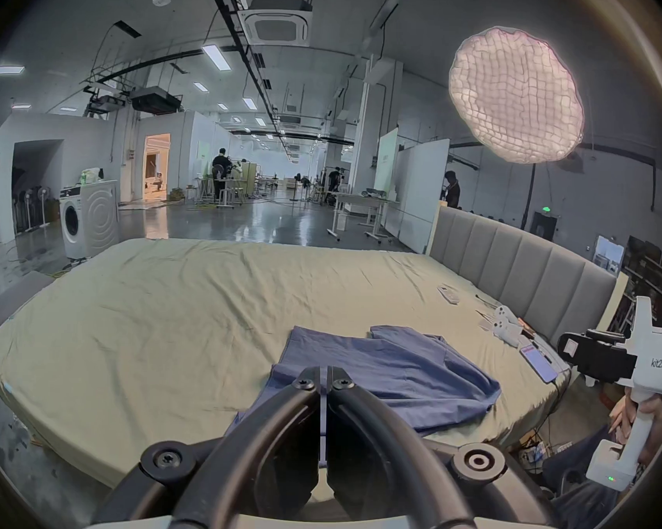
The point at (286, 354) and the point at (347, 307): which is further from the camera? Answer in a sentence.
In terms of distance to the camera, between the point at (286, 354) and the point at (347, 307) the larger belongs to the point at (347, 307).
Compare the point at (486, 236) with the point at (197, 100): which one is closer to the camera? Answer in a sentence.
In this photo, of the point at (486, 236) and the point at (197, 100), the one closer to the camera is the point at (486, 236).
Which lies at a shorter distance from the camera: the point at (170, 201) or the point at (452, 93)? Answer in a sentence.
The point at (170, 201) and the point at (452, 93) differ in depth, and the closer of them is the point at (452, 93).
please estimate depth for the point at (427, 102)
Answer in a sentence.
As far as I can tell, the point at (427, 102) is 603.9 cm from the camera.
Please determine how far apart the point at (427, 102) and the point at (347, 307) are. Answer in a sentence.
Taking depth into account, the point at (427, 102) and the point at (347, 307) are 861.4 cm apart.
